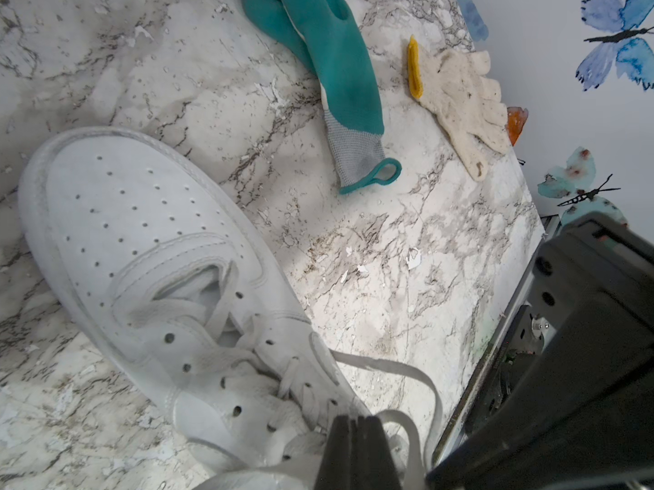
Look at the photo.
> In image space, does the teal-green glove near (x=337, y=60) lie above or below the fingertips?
The teal-green glove near (x=337, y=60) appears above the fingertips in the image.
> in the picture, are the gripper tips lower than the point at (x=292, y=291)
Yes.
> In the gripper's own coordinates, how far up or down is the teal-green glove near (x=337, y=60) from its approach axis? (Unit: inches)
You'd move 4.3 inches up.
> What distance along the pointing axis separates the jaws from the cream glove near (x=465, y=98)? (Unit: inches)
14.4 inches ahead.
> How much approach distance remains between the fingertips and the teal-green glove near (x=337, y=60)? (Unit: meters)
Around 0.215 meters to go.
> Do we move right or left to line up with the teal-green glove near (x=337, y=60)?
Looks like left.
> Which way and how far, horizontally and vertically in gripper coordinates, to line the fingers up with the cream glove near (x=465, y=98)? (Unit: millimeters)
Shift 142 millimeters right and 82 millimeters up.
